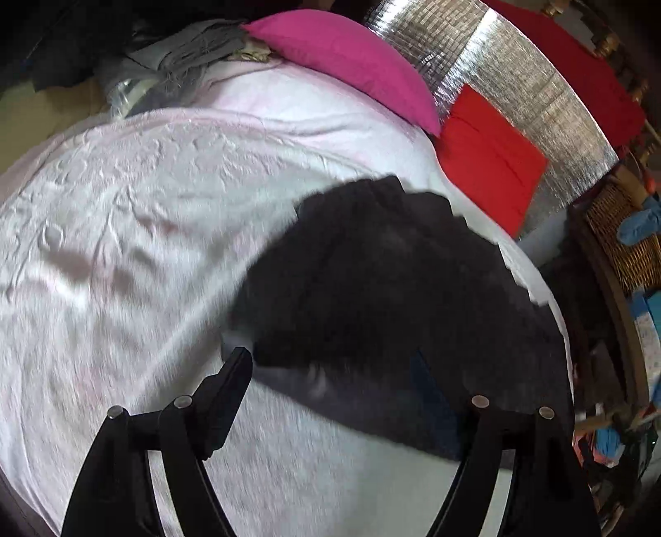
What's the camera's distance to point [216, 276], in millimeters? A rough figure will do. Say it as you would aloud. One hundred ninety-one millimetres
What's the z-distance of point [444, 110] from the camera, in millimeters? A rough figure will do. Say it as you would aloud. Six hundred twenty-four millimetres
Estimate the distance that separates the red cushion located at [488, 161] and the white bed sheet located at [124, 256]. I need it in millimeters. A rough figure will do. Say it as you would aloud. Eight hundred thirty-six millimetres
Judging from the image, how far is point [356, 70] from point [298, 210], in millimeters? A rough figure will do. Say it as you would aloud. Two hundred ninety-nine millimetres
